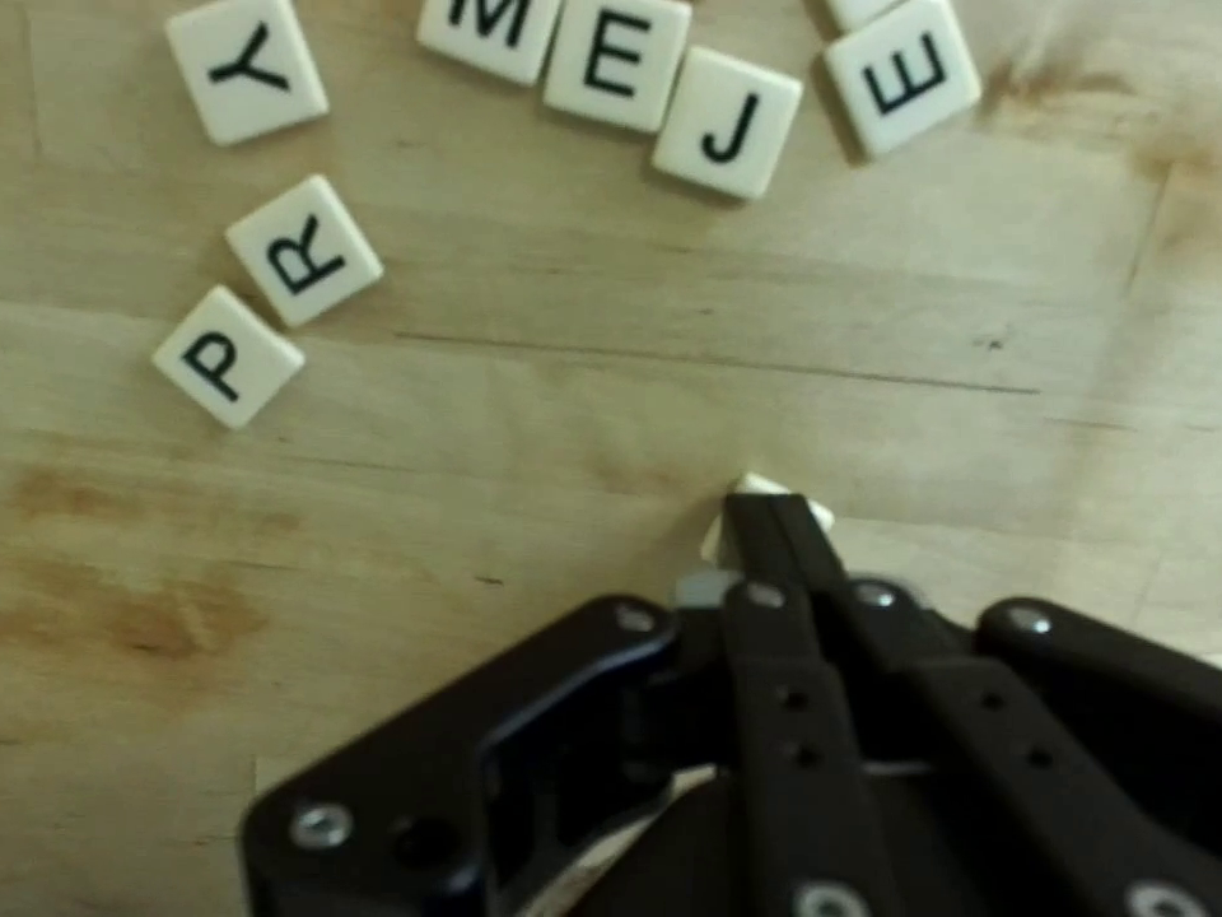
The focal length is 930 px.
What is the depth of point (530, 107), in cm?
14.8
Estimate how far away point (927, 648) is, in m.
0.114
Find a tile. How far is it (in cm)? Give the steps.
Pixel: (242, 52)
Edge pixels: (188, 88), (306, 44)
Size in the image = sqrt((306 - 188)**2 + (88 - 44)**2) = 126 px
Physical size ~ 2.0 cm
Depth = focal length * physical size / size in the image = 930 * 2.0 / 126 = 14.8 cm
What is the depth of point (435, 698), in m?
0.105
